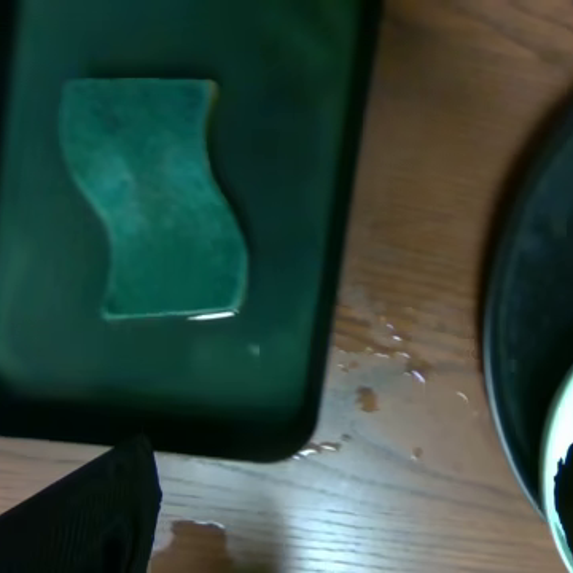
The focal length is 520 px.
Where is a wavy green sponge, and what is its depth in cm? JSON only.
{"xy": [156, 201], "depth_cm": 25.1}
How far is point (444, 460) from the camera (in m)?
0.31
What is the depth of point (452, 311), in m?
0.30
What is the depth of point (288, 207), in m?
0.29
